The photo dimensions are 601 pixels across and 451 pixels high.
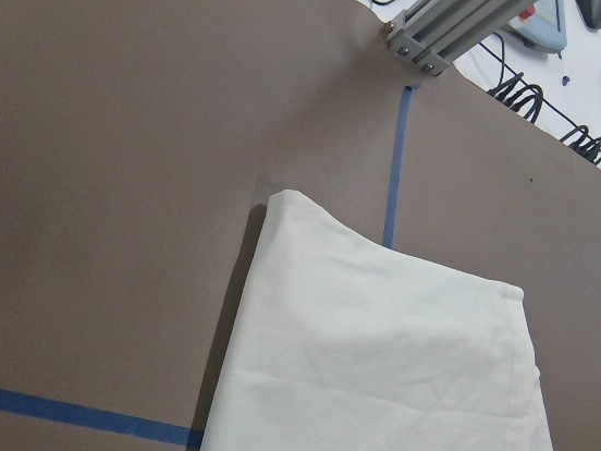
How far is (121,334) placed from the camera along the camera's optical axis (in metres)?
0.296

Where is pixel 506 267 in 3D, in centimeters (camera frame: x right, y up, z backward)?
(20.3, -4.1, -49.8)

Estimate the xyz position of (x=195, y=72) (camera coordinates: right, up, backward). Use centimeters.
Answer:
(-7.7, 11.3, -37.5)

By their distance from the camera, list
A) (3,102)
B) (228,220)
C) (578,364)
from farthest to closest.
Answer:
(578,364), (228,220), (3,102)

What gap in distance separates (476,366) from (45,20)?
422mm

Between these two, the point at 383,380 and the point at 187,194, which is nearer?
the point at 187,194

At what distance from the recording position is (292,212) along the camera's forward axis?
382 mm

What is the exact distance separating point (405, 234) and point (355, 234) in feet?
0.185

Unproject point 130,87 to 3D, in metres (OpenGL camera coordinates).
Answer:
(-0.115, 0.093, -0.345)

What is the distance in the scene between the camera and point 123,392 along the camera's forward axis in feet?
0.943

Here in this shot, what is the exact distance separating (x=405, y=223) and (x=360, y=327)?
0.107 metres

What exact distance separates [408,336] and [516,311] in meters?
0.144

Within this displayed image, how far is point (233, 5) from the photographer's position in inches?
16.20

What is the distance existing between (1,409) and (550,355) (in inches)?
18.32

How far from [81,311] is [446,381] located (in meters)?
0.290

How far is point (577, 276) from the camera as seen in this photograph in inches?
21.93

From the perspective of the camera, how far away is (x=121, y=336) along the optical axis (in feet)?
0.969

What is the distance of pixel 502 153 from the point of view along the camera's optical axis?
1.794 ft

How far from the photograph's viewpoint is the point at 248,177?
1.224 ft

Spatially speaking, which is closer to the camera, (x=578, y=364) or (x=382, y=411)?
(x=382, y=411)

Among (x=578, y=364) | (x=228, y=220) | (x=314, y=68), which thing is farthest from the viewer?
(x=578, y=364)

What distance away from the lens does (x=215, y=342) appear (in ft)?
1.064

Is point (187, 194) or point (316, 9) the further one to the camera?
point (316, 9)
